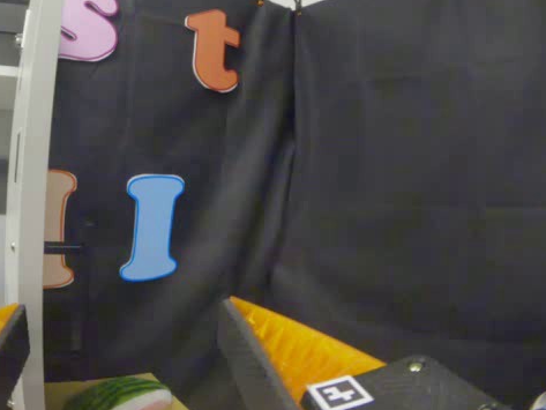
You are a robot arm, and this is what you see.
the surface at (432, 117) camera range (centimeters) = 84
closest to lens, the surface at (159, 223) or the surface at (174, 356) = surface at (159, 223)
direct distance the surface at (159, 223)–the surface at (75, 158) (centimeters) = 29
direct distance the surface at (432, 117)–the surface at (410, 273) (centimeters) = 41
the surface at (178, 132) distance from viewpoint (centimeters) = 87
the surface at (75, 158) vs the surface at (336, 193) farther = surface at (336, 193)
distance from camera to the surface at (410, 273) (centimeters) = 88
